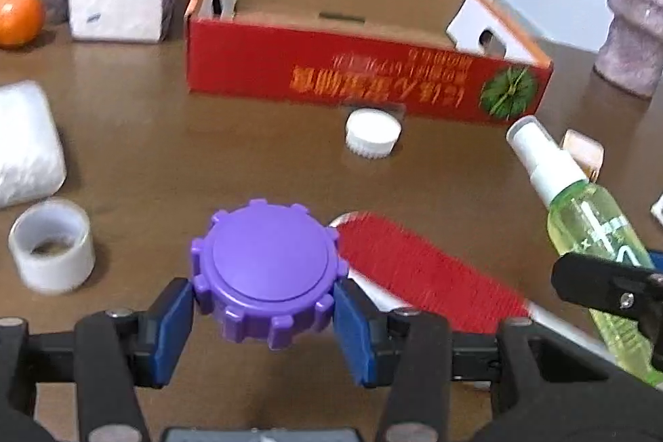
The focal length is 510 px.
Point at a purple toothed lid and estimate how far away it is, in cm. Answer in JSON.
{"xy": [268, 280], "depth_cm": 15.2}
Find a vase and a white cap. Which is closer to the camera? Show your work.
Vase: pixel (647, 19), depth ≈ 51.8 cm
White cap: pixel (373, 131), depth ≈ 38.1 cm
Depths: 38.1 < 51.8
Closer to the camera: white cap
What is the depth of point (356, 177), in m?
0.360
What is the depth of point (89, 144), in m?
0.357
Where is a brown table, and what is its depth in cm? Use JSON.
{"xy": [132, 135], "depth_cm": 37.1}
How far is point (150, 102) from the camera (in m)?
0.411
